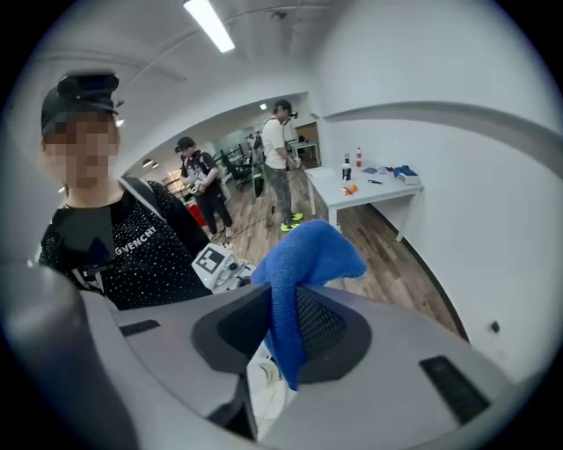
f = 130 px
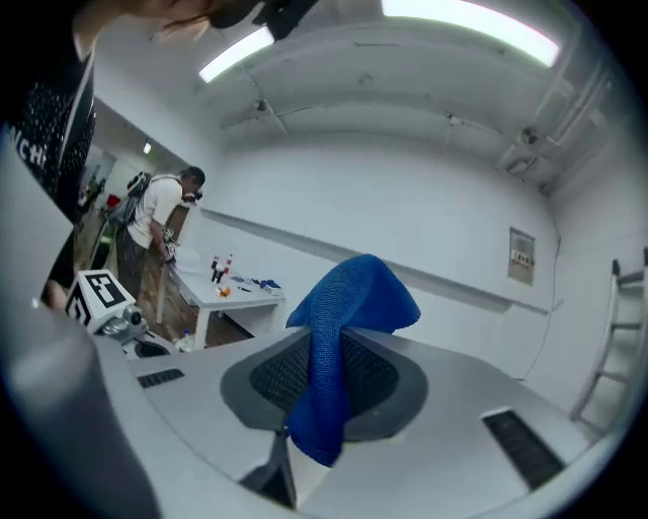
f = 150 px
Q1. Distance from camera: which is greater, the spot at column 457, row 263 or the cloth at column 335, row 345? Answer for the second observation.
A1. The spot at column 457, row 263.

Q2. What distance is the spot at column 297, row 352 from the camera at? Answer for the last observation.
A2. Around 0.08 m.

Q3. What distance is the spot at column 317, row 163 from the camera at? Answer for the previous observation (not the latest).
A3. Around 4.42 m.

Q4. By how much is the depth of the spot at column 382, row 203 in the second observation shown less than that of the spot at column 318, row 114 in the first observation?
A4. 1.23 m.

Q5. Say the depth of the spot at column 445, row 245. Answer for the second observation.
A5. Around 1.21 m.

